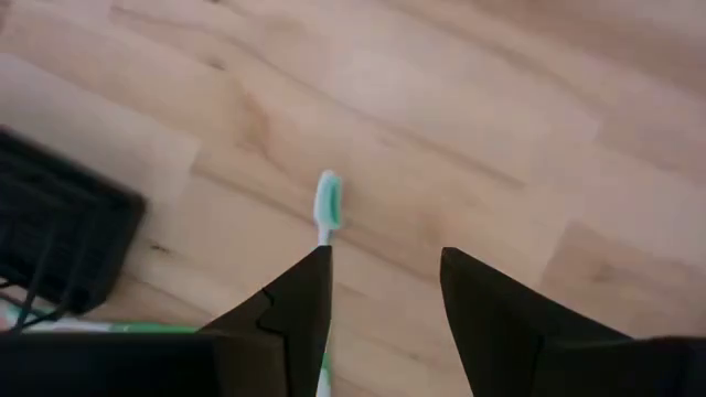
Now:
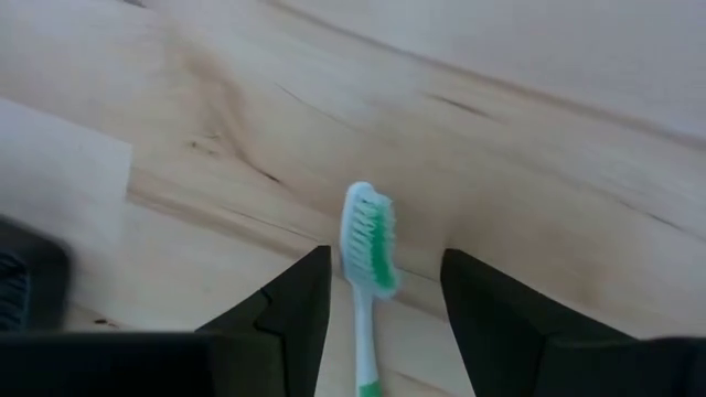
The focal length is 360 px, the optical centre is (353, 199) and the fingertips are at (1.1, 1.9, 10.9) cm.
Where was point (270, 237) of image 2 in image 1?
[275, 200]
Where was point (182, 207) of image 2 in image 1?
[225, 179]
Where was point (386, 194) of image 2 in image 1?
[341, 179]
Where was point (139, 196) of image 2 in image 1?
[200, 170]
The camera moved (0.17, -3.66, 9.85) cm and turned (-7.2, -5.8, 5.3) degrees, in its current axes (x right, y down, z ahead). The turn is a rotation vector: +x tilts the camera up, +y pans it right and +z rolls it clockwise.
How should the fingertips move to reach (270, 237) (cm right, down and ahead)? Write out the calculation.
In image 1: (275, 200)
Lens distortion: small
Corrected for the turn = (275, 200) rotated by (7.2, 5.8, -5.3) degrees = (310, 160)
Shift in y = 160 - 237 = -77 px
Pixels from centre = 160 - 199 = -39 px
Depth = (focal length · move down - pixels from centre · move ahead) / shift = (360 · (-3.66) - (-39) · 9.85) / (-77) = (-1317.6 - (-384.15)) / (-77) = -933.45 / (-77) = 12.1 cm
Right of the camera = (x - centre x) · depth / focal length = (270 - 353) · 12.1 / 360 = -2.8 cm
Down from the camera = (y - centre y) · depth / focal length = (237 - 199) · 12.1 / 360 = 1.3 cm
From the fingertips = (right, down, depth) - fingertips = (-2.8, 1.3, 12.1) - (1.1, 1.9, 10.9) = (-3.9, -0.6, 1.2) cm
Is that point where the fingertips would close? maybe
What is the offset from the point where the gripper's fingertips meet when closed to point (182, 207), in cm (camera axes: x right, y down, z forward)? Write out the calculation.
In image 1: (225, 179)
Lens distortion: small
Corrected for the turn = (225, 179) rotated by (7.2, 5.8, -5.3) degrees = (260, 145)
Shift in x = 260 - 182 = 78 px
Pixels from centre = 260 - 353 = -93 px
Depth = (focal length · move right - pixels from centre · move ahead) / shift = (360 · 0.17 - (-93) · 9.85) / 78 = (61.2 - (-916.05)) / 78 = 977.25 / 78 = 12.5 cm
Right of the camera = (x - centre x) · depth / focal length = (182 - 353) · 12.5 / 360 = -5.9 cm
Down from the camera = (y - centre y) · depth / focal length = (207 - 199) · 12.5 / 360 = 0.3 cm
From the fingertips = (right, down, depth) - fingertips = (-5.9, 0.3, 12.5) - (1.1, 1.9, 10.9) = (-7.0, -1.6, 1.6) cm
Is that point where the fingertips would close? no
